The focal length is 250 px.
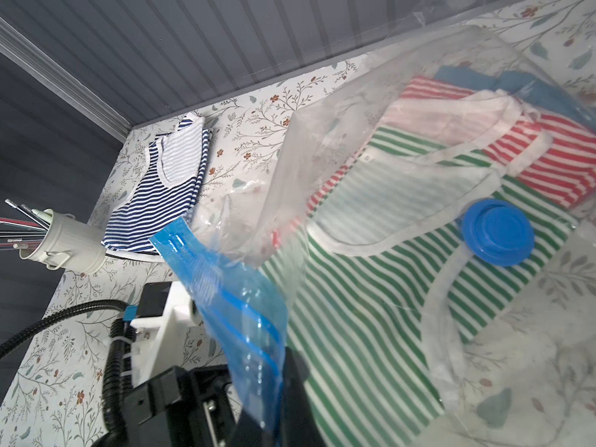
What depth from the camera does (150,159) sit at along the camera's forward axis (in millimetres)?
552

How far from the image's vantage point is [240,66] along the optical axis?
527 millimetres

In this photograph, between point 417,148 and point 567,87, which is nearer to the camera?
point 417,148

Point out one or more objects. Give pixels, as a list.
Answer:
- vacuum bag (320, 127)

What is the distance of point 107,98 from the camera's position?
65.3 cm

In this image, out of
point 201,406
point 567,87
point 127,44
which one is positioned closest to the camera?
point 201,406

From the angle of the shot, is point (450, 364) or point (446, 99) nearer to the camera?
point (450, 364)

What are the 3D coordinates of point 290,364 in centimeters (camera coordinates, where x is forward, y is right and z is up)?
(8.4, -0.3, -4.4)

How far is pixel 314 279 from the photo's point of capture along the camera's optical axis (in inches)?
9.82

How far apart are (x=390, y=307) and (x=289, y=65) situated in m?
0.48

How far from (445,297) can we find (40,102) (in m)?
0.91

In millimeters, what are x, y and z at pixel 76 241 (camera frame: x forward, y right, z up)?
(455, -429, -33)

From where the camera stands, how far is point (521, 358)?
222mm

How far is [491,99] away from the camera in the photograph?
0.25m

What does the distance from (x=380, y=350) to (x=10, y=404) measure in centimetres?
70.1

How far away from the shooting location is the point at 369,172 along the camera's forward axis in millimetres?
278

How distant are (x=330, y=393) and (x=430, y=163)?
21.4 cm

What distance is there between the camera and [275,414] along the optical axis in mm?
66
